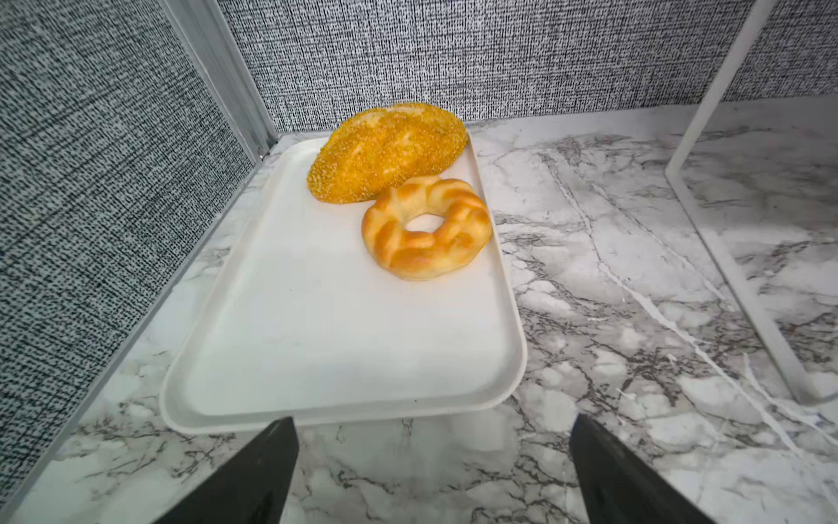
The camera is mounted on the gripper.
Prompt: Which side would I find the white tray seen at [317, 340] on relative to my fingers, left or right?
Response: Left.

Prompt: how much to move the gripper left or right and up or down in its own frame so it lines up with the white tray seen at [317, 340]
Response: Left: 73 millimetres; down: 39 millimetres.

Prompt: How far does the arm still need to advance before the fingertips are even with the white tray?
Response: 88 millimetres.

